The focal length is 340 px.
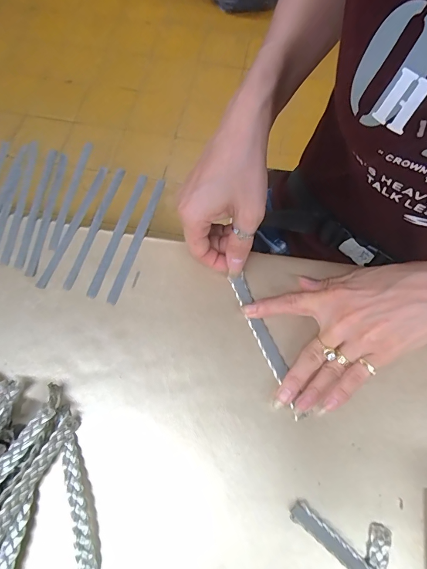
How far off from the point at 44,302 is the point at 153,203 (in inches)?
5.35

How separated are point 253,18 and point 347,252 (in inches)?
64.12

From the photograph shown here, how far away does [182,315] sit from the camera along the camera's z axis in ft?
0.999

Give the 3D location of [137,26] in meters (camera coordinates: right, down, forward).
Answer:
(-0.327, -1.107, 1.468)

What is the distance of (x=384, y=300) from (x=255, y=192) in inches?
4.95

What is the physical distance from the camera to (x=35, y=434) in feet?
0.826

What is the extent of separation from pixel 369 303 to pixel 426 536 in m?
0.171

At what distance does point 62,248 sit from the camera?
1.065 feet

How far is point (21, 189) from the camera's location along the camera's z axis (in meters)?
0.344

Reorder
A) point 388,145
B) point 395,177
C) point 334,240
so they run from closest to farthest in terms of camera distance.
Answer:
point 388,145, point 395,177, point 334,240

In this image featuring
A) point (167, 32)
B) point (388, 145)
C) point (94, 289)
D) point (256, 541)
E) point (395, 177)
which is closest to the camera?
point (388, 145)

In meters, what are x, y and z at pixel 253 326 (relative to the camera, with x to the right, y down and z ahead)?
(0.035, 0.037, 0.300)

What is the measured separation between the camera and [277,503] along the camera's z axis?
0.255 metres

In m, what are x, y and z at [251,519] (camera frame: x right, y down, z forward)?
(0.028, 0.173, 0.251)

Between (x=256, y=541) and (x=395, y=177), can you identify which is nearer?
(x=395, y=177)

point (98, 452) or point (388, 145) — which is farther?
point (98, 452)

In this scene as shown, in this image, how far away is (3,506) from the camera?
0.775 feet

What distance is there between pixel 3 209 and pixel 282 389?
1.027ft

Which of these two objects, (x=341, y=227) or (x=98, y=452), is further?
(x=341, y=227)

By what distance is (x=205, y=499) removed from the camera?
0.257 meters

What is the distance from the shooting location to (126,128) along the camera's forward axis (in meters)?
1.282

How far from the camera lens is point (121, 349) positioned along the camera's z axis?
11.55 inches

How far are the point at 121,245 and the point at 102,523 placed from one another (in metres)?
0.226
